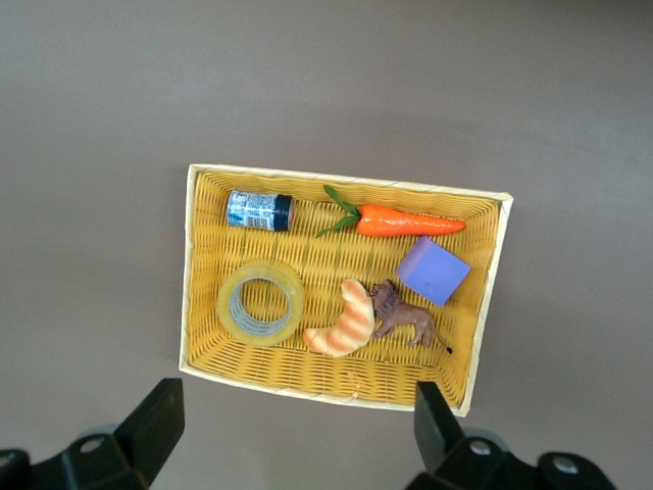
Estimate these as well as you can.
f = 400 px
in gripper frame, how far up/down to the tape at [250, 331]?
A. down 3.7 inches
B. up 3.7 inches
A

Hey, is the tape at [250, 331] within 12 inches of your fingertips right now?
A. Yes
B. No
B

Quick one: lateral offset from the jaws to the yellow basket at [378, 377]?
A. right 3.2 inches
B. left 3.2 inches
A

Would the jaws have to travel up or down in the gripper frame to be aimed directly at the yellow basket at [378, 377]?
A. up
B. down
B

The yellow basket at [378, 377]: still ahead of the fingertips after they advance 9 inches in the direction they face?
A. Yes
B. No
A

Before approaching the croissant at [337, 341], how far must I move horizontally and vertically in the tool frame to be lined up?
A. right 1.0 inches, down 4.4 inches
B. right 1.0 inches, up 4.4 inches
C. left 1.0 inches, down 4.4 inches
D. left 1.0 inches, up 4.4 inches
A

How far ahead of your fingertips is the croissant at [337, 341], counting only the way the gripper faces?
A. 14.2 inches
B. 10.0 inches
A

